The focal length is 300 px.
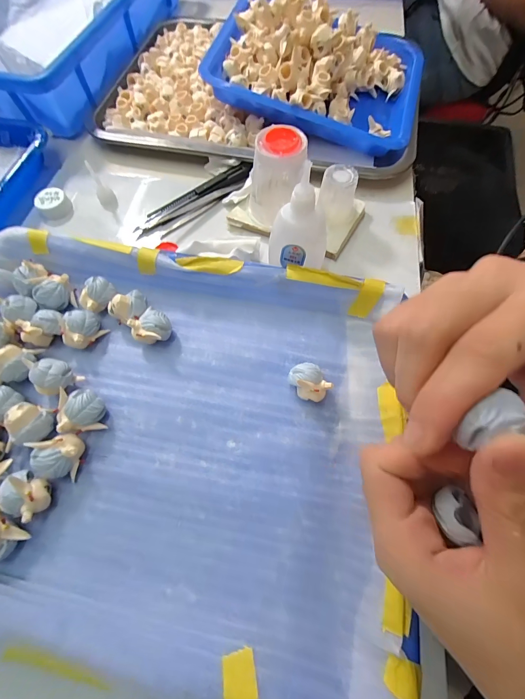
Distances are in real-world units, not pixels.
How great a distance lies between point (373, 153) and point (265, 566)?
382 millimetres

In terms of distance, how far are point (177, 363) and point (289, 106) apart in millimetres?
268

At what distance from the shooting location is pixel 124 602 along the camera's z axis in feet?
0.55

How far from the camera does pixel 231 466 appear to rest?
20.0cm

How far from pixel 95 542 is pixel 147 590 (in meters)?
0.04

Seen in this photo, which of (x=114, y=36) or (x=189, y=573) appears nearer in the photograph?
(x=189, y=573)

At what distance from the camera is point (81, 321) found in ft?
0.73

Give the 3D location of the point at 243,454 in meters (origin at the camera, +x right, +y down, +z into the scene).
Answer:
(-0.013, 0.071, 0.202)

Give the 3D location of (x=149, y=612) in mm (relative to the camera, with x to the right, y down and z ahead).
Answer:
(-62, 145, 166)

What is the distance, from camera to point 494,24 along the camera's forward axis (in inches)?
25.66

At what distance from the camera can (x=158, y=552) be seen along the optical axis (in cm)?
18.2

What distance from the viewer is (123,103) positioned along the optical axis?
1.102 feet

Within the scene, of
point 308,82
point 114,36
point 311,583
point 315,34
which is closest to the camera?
point 311,583

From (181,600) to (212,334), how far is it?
17.0cm

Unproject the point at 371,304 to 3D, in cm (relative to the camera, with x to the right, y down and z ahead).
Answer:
(8.4, -3.4, 23.1)

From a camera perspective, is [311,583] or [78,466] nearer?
[311,583]

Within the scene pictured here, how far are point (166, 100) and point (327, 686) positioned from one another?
0.50 metres

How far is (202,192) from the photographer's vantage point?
294 mm

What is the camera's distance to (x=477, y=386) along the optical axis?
0.10 metres

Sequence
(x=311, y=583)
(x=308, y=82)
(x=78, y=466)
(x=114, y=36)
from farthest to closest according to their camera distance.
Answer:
(x=114, y=36), (x=308, y=82), (x=78, y=466), (x=311, y=583)

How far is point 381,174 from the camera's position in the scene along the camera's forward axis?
0.943ft

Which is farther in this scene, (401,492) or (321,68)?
(321,68)
